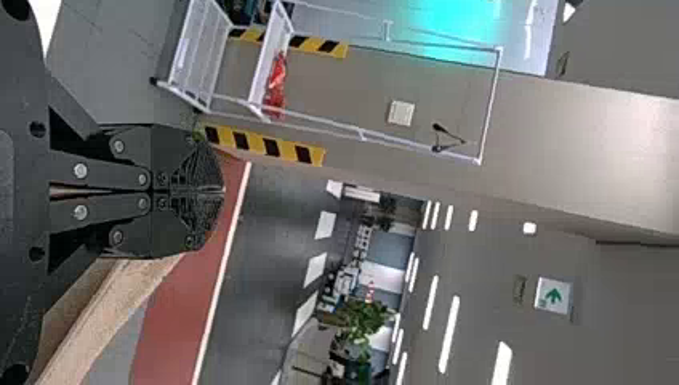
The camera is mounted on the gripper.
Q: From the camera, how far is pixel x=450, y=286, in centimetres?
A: 664.3
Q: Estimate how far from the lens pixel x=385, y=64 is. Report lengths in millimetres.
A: 1915
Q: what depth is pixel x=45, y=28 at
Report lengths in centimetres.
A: 37.6
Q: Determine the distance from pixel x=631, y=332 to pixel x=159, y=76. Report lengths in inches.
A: 113.8
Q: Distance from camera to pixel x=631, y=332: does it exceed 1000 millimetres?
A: yep
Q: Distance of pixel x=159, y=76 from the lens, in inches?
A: 65.9
